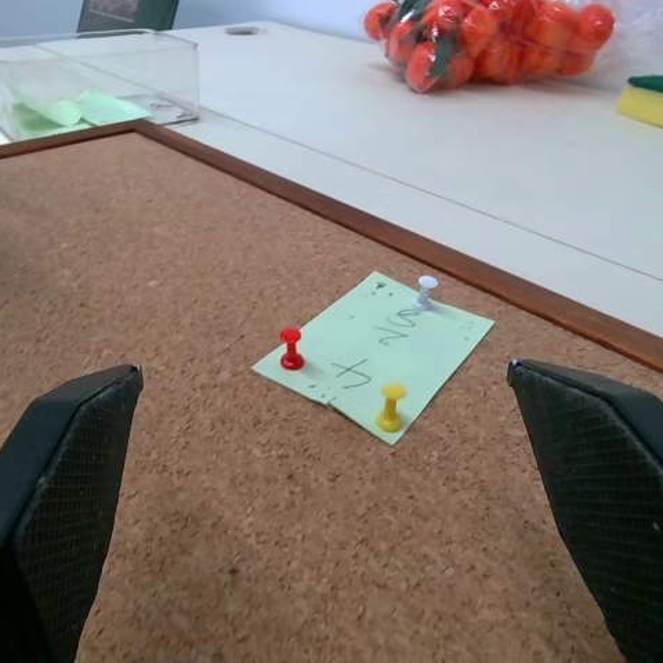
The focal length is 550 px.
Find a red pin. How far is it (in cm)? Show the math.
Location: (290, 348)
Edges: (291, 327), (293, 369)
Span in the image = √((293 − 291)² + (369 − 327)²) = 42 px
Real span ≈ 1.4 cm
Distance = focal length × real span ÷ span in the image = 550 × 1.4 ÷ 42 = 18.3 cm
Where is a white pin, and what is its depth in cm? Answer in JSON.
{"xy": [426, 290], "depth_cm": 19.8}
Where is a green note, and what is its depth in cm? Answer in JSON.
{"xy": [376, 350], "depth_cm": 18.0}
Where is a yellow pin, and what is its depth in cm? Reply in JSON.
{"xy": [390, 406], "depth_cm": 14.9}
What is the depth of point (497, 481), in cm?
13.9
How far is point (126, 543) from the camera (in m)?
0.121
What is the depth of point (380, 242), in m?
0.246
